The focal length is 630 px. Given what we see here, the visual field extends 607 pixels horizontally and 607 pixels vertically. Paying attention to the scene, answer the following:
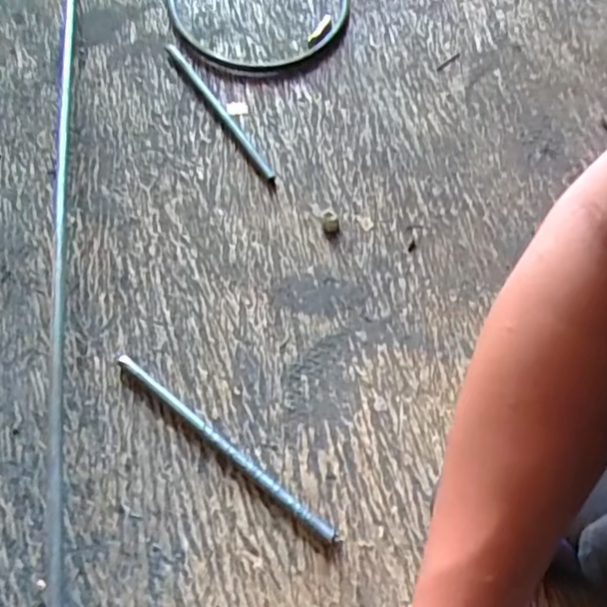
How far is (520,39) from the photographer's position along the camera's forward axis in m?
0.77

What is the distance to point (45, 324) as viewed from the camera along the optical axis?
61.4 cm

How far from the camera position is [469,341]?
1.947ft

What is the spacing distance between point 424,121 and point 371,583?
1.603ft

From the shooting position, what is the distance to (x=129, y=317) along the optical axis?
2.020 feet

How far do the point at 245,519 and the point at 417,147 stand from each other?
0.43 m

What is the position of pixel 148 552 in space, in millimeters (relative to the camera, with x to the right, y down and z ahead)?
(-128, 206, 518)

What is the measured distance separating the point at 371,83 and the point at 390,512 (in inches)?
19.40

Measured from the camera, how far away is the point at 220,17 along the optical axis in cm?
80.5

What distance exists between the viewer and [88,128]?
72.8 centimetres

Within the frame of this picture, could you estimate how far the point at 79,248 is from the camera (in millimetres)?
654

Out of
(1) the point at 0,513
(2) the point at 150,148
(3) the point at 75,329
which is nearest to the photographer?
(1) the point at 0,513

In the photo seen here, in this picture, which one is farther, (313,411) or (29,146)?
(29,146)

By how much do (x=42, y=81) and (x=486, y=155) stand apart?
21.17 inches

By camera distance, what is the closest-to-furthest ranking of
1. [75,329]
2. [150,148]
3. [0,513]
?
[0,513], [75,329], [150,148]

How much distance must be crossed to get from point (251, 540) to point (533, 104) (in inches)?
22.10

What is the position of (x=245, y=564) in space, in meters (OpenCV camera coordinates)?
(-0.048, 0.213, 0.512)

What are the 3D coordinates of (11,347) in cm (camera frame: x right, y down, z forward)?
(-28.2, 4.3, 60.5)

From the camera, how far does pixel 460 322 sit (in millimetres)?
603

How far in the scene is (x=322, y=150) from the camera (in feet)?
2.30

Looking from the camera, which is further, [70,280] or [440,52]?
[440,52]

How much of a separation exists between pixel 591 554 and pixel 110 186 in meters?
0.57

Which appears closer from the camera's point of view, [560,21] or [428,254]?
[428,254]
